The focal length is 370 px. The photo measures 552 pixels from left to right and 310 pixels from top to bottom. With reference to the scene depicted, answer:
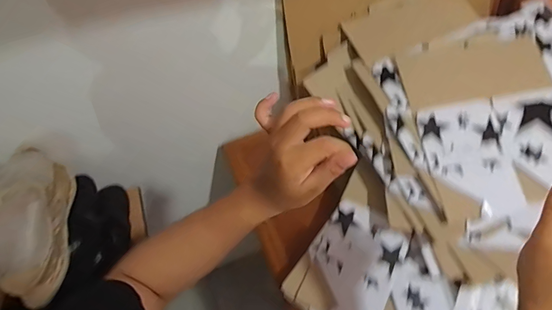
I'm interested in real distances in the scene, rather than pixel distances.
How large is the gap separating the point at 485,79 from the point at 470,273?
37.8cm

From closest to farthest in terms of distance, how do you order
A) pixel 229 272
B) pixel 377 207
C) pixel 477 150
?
pixel 477 150, pixel 377 207, pixel 229 272

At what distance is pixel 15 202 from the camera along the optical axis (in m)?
0.62

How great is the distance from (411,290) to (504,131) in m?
0.32

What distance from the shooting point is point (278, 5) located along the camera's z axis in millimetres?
722

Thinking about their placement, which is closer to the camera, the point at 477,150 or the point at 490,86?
the point at 477,150

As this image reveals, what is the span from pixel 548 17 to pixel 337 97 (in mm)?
454

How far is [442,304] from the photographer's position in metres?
0.60

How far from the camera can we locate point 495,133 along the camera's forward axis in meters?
0.62

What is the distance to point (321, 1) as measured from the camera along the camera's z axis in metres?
0.73

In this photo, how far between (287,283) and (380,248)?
17.8 centimetres

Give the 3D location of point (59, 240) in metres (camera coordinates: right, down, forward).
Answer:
(-0.366, 0.145, 0.653)

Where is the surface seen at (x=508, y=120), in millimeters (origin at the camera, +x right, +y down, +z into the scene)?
(415, -61, 625)

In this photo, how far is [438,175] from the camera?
0.60 m

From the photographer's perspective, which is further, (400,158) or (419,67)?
(419,67)

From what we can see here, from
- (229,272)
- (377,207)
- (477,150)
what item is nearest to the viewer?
(477,150)

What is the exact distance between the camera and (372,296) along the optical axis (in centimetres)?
62.6

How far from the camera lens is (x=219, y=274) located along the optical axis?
1392 millimetres

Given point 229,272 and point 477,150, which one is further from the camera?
point 229,272

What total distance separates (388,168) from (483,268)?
0.720ft

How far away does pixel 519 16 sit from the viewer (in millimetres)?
704

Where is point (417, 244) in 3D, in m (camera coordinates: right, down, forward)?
(0.251, 0.158, 0.637)

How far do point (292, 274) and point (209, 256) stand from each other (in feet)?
0.95
